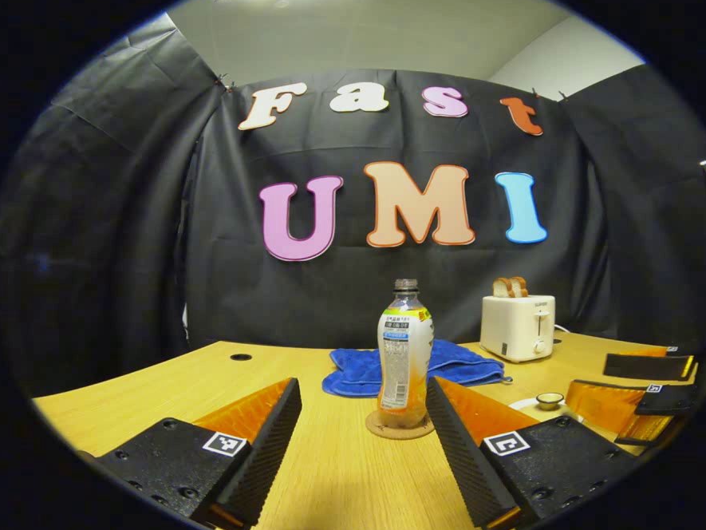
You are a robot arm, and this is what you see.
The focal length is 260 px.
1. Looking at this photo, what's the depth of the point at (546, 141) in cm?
around 74.5 cm
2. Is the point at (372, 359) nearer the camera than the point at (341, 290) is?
yes
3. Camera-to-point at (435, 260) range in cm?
around 76.9 cm
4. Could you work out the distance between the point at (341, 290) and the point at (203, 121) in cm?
around 95.0 cm
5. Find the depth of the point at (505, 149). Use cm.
around 79.8 cm
